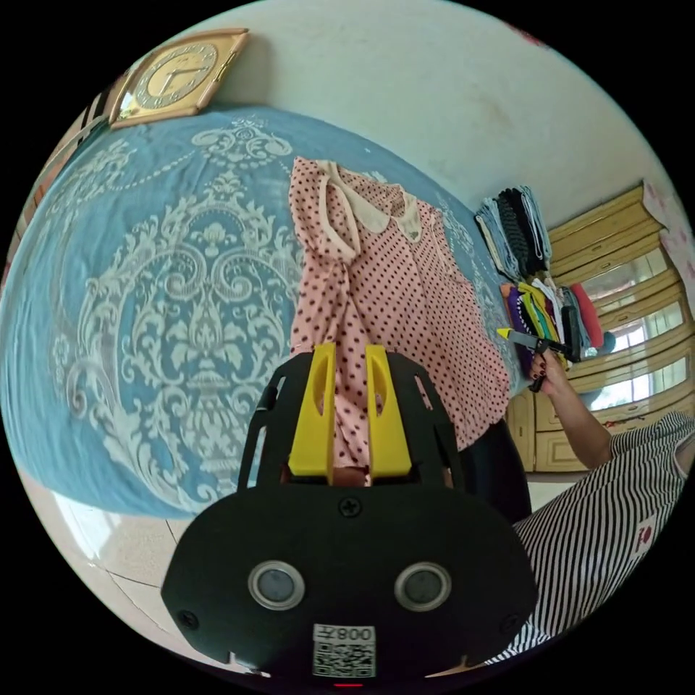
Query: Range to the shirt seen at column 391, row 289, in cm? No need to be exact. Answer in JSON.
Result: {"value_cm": 32}
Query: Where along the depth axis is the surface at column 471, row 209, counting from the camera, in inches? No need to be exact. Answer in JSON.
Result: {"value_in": 31}
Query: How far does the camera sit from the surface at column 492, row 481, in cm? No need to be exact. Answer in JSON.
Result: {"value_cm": 34}
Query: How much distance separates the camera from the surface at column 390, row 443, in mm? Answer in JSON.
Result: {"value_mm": 69}
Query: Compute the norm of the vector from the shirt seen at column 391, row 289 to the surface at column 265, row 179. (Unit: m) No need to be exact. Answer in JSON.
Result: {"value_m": 0.29}
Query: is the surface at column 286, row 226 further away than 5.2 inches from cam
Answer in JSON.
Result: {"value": true}
